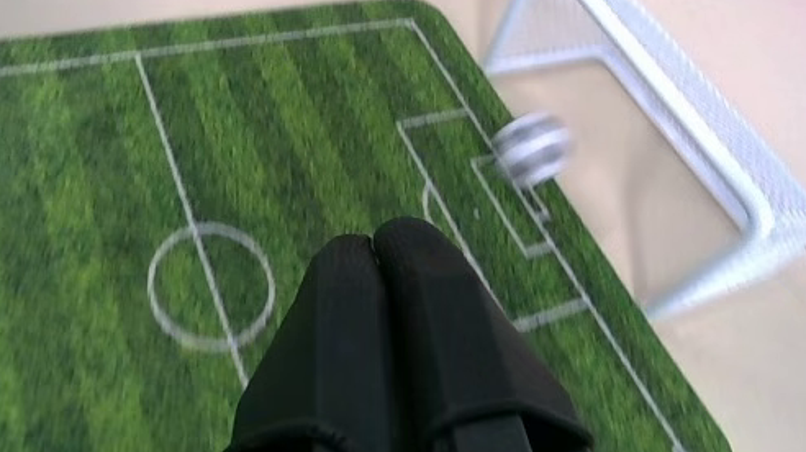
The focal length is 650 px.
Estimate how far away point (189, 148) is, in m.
0.18
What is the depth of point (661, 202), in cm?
22.9
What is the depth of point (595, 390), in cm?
17.1
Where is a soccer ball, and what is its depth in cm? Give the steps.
Position in the image: (531, 144)
Endpoints: (523, 115), (544, 180)
Span in pixels = √((544 − 523)² + (180 − 115)²) = 68 px
Physical span ≈ 2.3 cm
Depth = focal length × physical span ÷ span in pixels = 650 × 2.3 ÷ 68 = 22.0 cm
